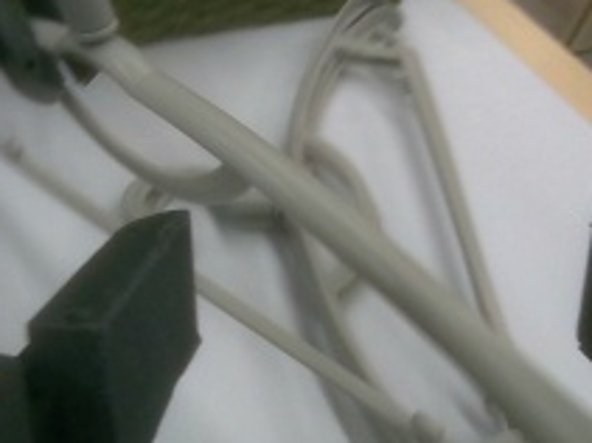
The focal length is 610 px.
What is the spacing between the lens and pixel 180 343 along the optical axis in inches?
3.66

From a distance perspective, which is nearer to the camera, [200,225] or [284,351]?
[284,351]

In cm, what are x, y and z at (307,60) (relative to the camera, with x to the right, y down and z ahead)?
(0.9, -12.2, 45.7)

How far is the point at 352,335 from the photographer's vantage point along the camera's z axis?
0.306 metres

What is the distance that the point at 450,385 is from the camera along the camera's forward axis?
1.006ft

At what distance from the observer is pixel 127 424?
0.241ft

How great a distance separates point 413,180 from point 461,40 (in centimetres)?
18.8

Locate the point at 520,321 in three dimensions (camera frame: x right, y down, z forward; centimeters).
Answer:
(12.7, 5.6, 33.8)

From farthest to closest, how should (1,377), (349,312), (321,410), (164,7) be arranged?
(164,7) → (349,312) → (321,410) → (1,377)

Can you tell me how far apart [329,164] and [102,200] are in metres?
0.133

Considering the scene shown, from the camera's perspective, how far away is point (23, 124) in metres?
0.371

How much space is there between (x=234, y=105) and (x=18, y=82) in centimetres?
22.2

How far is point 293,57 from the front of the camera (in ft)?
1.501

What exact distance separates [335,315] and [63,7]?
184 millimetres

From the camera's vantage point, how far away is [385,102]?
443mm

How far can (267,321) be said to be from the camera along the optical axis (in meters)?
0.304

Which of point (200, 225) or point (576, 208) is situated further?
point (576, 208)

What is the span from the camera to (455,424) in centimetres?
29.3

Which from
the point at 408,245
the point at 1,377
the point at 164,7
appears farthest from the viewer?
the point at 164,7

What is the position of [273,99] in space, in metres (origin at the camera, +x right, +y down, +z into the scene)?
(-0.015, -0.085, 0.423)

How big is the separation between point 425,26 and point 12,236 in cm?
36.8

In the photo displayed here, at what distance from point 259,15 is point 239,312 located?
0.844 ft

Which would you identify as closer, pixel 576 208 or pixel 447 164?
pixel 447 164
